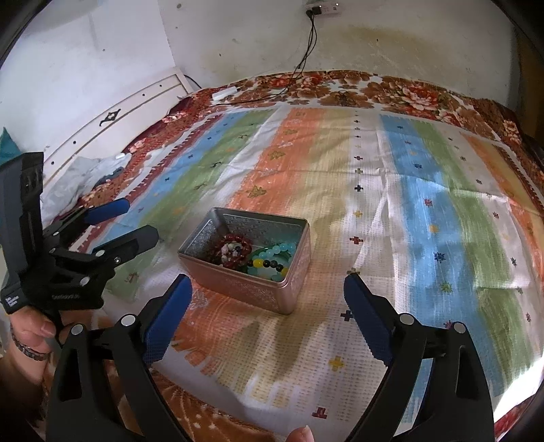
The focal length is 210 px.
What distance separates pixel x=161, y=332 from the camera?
Its depth is about 7.5 centimeters.
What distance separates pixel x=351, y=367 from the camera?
Its depth is about 15.7 centimeters.
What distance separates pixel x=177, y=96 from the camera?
Its depth is about 105.9 centimeters.
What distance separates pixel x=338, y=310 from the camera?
Its depth is about 21.1 centimeters.
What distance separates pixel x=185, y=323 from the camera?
Its depth is about 22.5 centimeters.
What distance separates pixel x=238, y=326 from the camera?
Its depth is about 21.6 centimeters.
